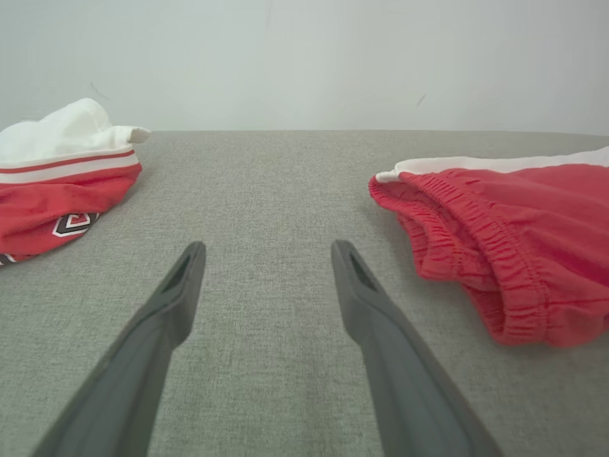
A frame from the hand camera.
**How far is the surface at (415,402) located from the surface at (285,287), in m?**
0.137 m

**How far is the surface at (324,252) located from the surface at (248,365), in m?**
0.094 m

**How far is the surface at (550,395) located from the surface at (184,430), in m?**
0.183 m

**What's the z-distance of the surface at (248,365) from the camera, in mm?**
159 mm

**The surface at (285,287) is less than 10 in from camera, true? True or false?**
true

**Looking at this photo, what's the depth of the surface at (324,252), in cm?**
22.0 cm

